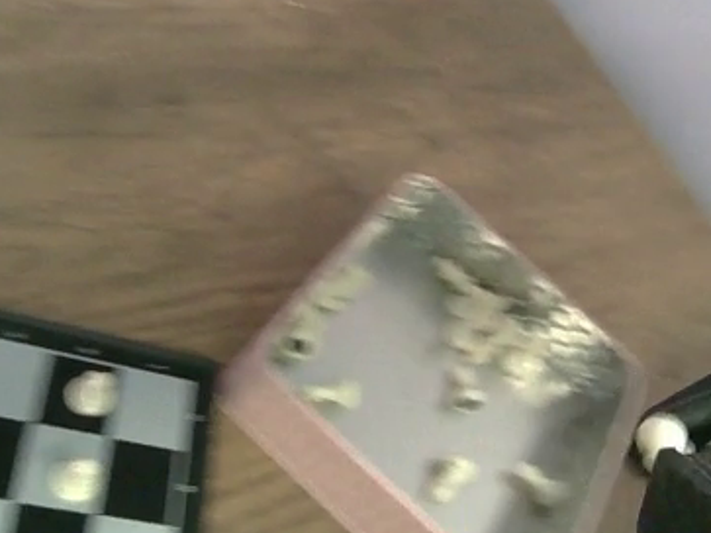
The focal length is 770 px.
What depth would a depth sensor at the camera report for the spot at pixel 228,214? Approx. 0.423 metres.
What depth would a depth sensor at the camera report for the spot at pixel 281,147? Approx. 0.467 metres.
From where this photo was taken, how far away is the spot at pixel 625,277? Approx. 0.566 metres.
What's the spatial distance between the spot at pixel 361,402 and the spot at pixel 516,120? Approx. 0.296 metres.
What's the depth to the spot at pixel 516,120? Approx. 0.601 metres.
